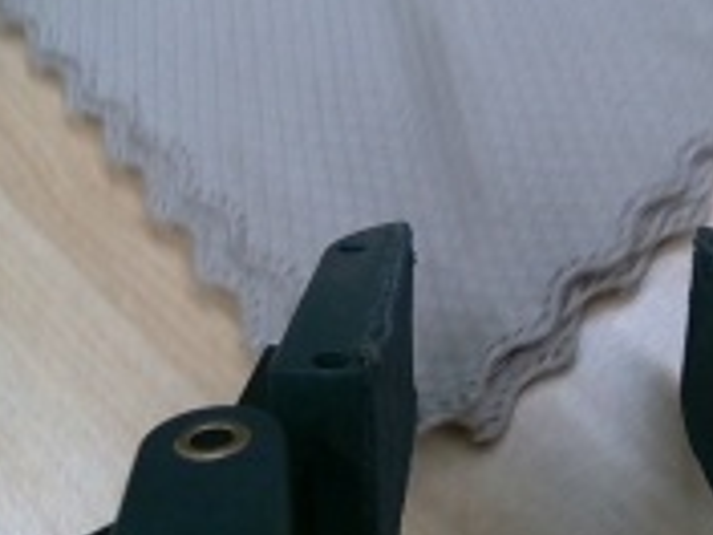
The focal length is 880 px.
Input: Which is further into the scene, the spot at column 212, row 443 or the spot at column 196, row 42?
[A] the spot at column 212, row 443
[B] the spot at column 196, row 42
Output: B
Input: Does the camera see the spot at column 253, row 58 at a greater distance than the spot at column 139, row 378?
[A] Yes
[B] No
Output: A
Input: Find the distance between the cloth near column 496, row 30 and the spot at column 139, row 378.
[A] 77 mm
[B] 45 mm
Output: A
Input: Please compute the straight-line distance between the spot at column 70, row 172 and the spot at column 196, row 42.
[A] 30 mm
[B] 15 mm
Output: A
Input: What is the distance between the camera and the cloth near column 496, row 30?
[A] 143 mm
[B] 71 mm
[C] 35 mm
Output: A
